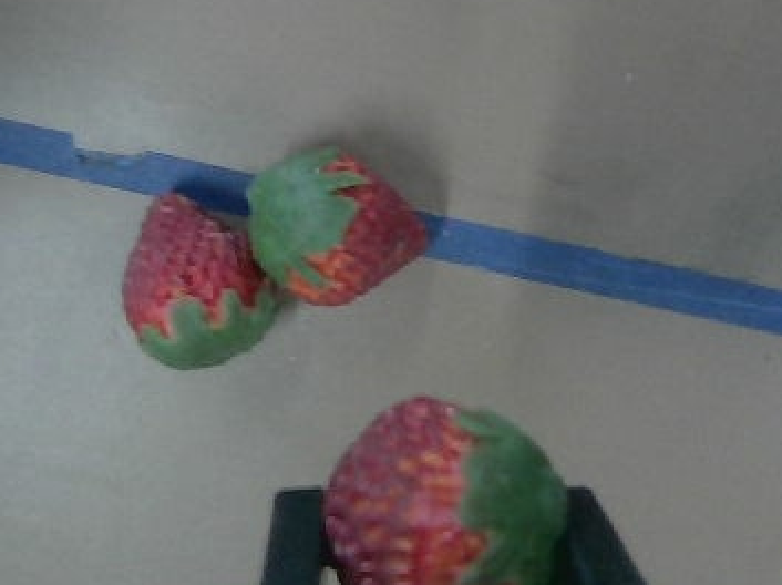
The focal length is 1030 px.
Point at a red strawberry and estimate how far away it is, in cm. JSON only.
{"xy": [446, 501], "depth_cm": 13.0}
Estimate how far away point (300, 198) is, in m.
0.195
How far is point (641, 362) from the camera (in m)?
0.228
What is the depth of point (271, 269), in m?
0.200
